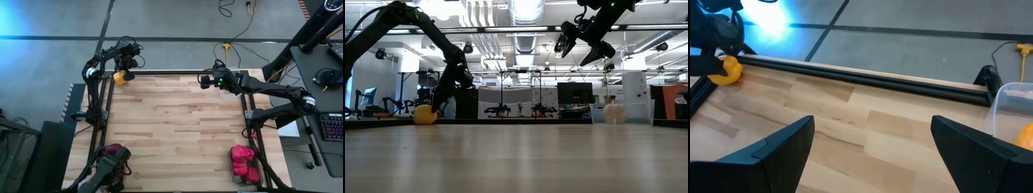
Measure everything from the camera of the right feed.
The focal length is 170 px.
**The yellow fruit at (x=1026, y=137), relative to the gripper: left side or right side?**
right

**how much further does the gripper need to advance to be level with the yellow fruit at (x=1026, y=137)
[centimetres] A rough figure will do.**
around 10 cm

